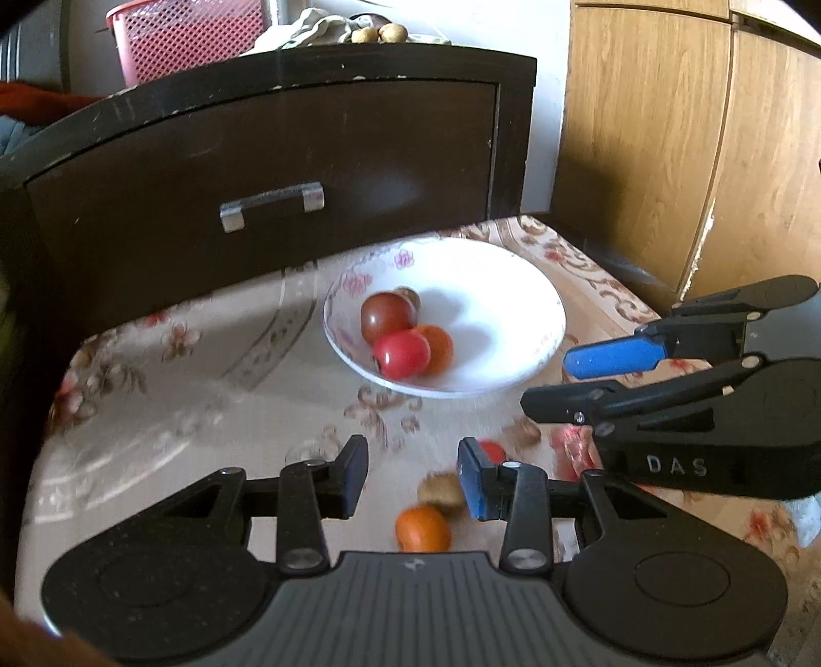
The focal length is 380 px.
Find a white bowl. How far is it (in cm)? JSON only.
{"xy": [500, 309], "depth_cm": 31.6}
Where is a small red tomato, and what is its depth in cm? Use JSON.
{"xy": [403, 353], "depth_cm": 22.6}
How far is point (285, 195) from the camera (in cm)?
29.2
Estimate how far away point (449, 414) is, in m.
0.26
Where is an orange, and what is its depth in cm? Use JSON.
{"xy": [423, 531], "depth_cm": 17.4}
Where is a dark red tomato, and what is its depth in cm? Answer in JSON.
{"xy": [386, 313], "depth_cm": 26.3}
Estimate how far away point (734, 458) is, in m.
0.07
